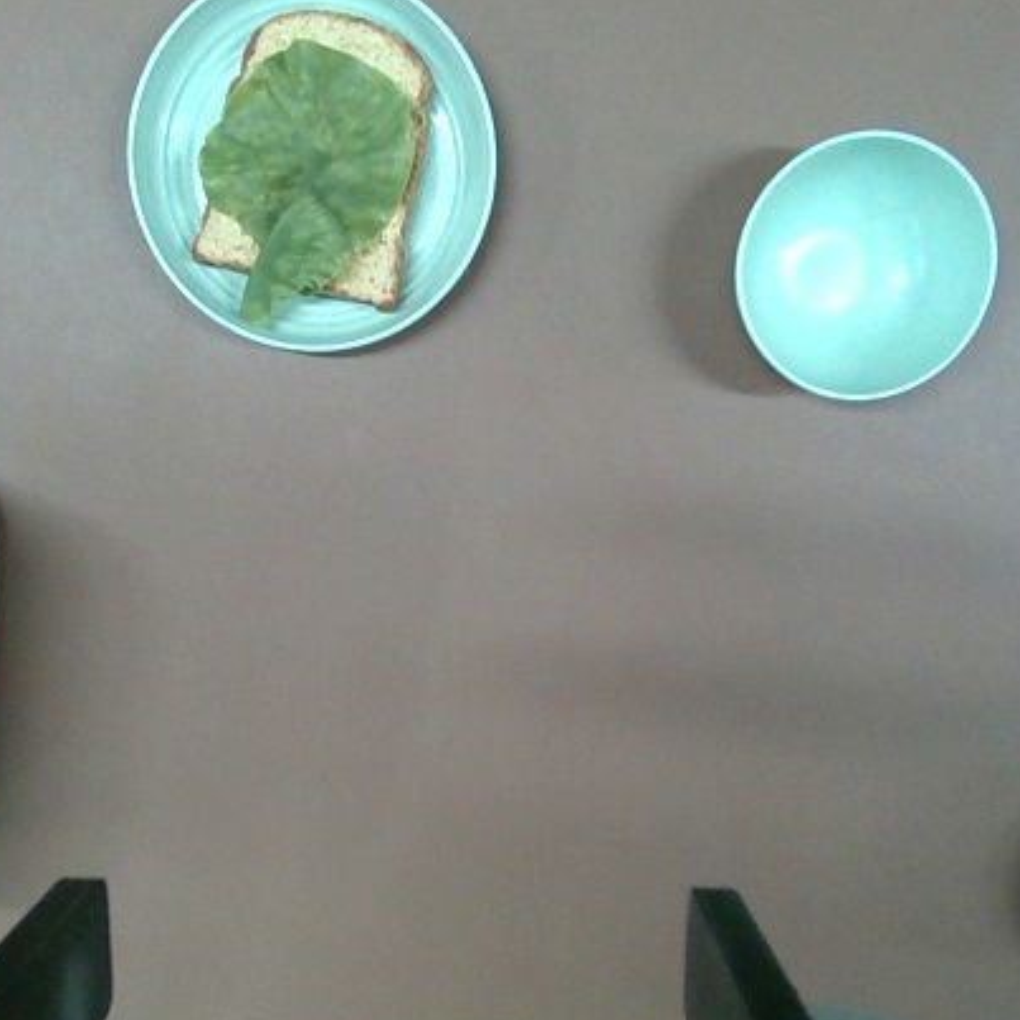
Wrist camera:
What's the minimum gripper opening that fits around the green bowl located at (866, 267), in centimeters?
Approximately 13.3 cm

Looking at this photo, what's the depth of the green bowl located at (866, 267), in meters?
Approximately 0.546 m

